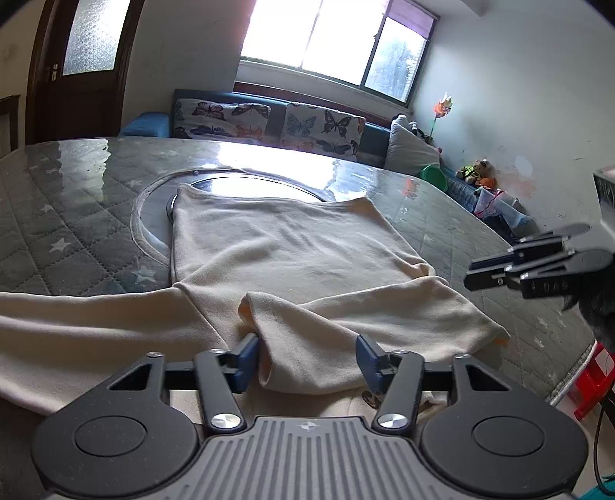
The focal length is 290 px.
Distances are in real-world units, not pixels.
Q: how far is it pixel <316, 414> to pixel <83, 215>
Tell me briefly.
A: 11.7 inches or so.
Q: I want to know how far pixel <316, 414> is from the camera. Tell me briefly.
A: Looks like 5.4 inches.
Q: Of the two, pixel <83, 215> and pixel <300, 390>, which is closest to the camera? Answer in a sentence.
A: That's pixel <300, 390>.
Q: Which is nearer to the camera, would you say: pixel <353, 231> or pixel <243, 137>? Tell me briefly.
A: Should be pixel <353, 231>.
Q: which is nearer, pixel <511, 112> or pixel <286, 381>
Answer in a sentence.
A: Pixel <286, 381> is nearer the lens.
